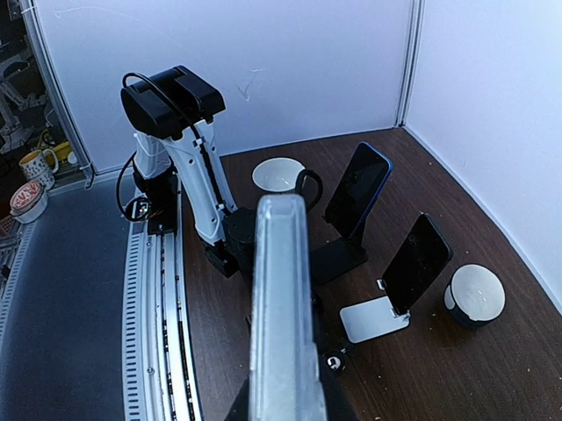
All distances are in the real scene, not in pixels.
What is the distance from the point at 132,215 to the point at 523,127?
92.9 cm

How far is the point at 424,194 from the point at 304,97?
432 millimetres

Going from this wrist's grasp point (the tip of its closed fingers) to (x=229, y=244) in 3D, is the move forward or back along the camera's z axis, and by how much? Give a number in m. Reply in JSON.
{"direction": "forward", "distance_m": 0.303}

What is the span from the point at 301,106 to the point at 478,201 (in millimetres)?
565

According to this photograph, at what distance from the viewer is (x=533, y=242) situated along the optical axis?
20.19 inches

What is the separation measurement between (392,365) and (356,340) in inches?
2.90

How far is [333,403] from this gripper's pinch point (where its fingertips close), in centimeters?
3.2

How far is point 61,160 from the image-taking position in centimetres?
84.0

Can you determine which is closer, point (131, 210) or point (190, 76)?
point (190, 76)

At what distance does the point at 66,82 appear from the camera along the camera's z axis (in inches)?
22.78

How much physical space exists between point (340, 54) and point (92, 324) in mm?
889

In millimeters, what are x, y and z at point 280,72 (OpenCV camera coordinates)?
(-13, -371, 755)

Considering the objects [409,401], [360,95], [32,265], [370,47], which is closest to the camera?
[409,401]

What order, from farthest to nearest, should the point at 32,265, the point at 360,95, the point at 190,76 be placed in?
the point at 360,95
the point at 32,265
the point at 190,76

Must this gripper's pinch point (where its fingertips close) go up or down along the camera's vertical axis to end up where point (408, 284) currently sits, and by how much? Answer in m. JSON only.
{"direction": "down", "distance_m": 0.047}

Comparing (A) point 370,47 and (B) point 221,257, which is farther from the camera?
(A) point 370,47

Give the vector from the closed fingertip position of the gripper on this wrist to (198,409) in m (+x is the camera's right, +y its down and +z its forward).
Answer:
(-0.132, 0.246, 0.271)

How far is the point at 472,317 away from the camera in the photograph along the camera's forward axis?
414mm

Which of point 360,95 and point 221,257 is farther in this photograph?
point 360,95

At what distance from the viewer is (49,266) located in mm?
542

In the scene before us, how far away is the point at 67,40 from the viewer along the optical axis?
51.1 cm

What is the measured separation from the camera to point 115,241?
596mm

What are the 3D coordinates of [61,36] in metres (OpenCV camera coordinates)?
(-0.546, -0.420, 0.496)

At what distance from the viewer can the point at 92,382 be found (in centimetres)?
37.3

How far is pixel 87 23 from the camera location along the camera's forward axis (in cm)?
50.4

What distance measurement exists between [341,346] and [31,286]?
0.682 metres

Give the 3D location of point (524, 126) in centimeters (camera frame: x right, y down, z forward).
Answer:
(52.3, -17.9, 48.7)
